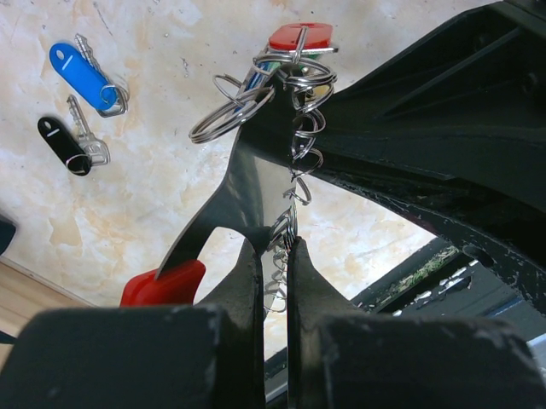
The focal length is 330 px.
Tell me how far into the scene the spot at (363, 272) sits, measured from the camera. No need to be exact. Reply in plain English.

The distance from the camera to the spot at (363, 272) comes out to 12 inches.

Quick one: the spot at (509, 330) nearer the lens than the spot at (235, 255)? (yes/no)

Yes.

More than 2 inches between the camera and the spot at (411, 142)? (yes/no)

Yes.

For the spot at (193, 238) and the spot at (146, 325), how much farther from the camera is the first? No need to be exact. Reply in plain English.

The front-to-back separation from the spot at (146, 325) back to the spot at (193, 238) is 3 inches.

Quick check: how far is the spot at (363, 272) from the spot at (235, 255)? No need to be exact. Reply in plain English.

As the crow flies, the spot at (363, 272) to the spot at (235, 255) is 5 inches.

What's the length of the vector from the spot at (390, 73) to the spot at (193, 238)? No need to be exact. Reply in plain English.

The vector from the spot at (390, 73) to the spot at (193, 238) has a length of 4 inches.

Depth of the spot at (390, 73) from the viewer? No need to be exact. Reply in plain English.

The range from the camera to the spot at (390, 73) is 5 inches.

